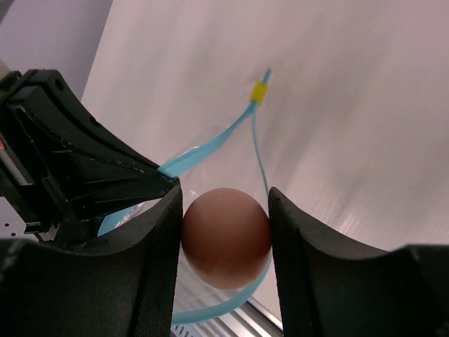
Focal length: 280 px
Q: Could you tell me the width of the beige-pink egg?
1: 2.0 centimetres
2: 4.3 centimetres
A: 2
